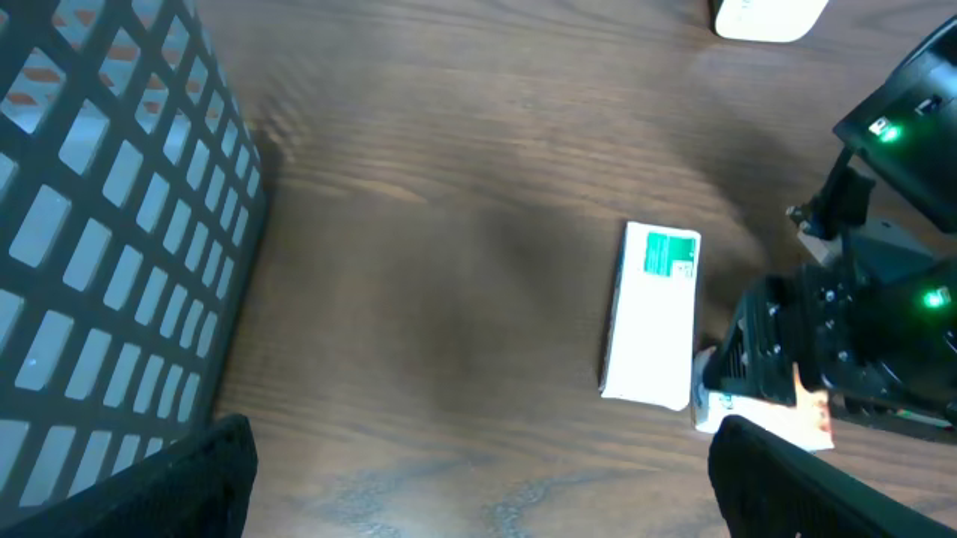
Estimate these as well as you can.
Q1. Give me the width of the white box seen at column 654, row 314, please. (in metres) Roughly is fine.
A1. approximately 0.05 metres

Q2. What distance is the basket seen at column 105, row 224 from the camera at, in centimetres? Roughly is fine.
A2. approximately 18 centimetres

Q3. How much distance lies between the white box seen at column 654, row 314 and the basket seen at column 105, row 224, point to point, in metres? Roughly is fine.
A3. approximately 0.29 metres

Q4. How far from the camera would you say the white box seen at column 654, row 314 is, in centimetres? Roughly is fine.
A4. approximately 31 centimetres

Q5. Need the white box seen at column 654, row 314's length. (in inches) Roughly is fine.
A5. approximately 5 inches

